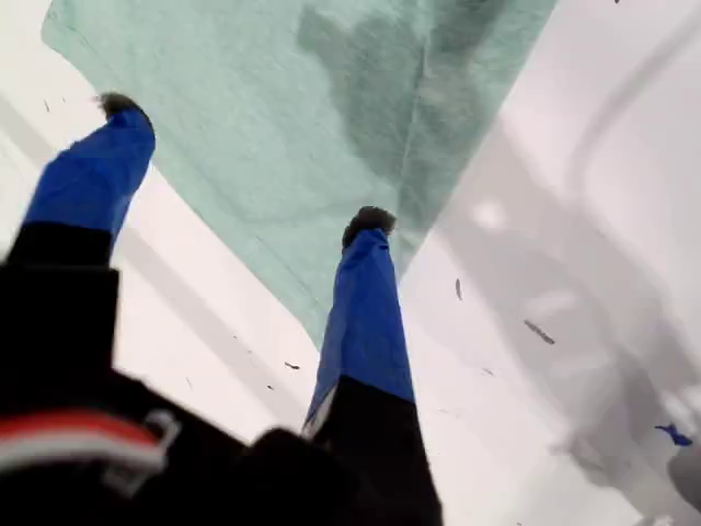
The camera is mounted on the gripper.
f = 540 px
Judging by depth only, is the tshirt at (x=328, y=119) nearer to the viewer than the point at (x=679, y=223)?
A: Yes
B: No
B

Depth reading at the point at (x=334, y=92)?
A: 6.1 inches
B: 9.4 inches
B

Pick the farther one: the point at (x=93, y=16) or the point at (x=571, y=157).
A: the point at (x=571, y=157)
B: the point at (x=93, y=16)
B

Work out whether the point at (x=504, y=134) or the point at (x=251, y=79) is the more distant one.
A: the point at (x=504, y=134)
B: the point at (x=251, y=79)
B

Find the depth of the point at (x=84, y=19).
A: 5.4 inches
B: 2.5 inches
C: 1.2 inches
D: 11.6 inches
D

